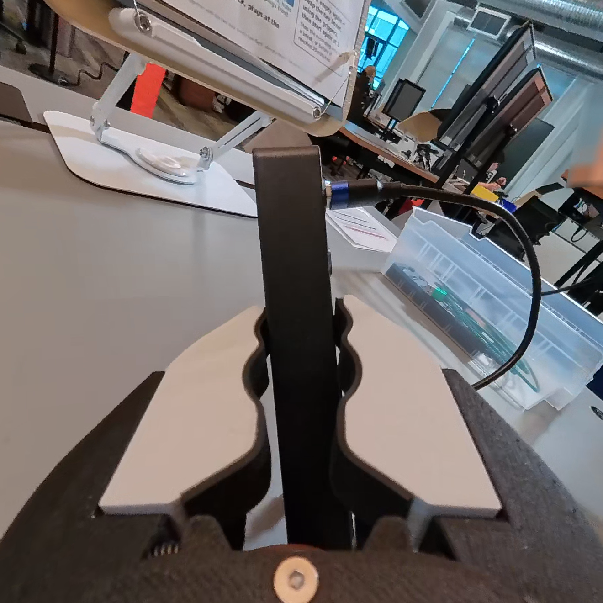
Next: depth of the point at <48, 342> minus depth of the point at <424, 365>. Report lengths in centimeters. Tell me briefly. The point at <48, 342> is 10.5 centimeters farther back.
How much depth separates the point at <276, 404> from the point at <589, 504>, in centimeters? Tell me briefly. Estimated 21.2 centimeters.
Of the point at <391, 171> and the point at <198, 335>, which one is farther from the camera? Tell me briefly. It would be the point at <391, 171>.
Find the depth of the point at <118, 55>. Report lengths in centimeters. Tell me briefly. That's 431.4 centimeters.
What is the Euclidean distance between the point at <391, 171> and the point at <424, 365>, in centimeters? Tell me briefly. Best guess: 288.9 centimeters.
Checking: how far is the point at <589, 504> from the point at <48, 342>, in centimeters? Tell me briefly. roughly 45.7 centimeters
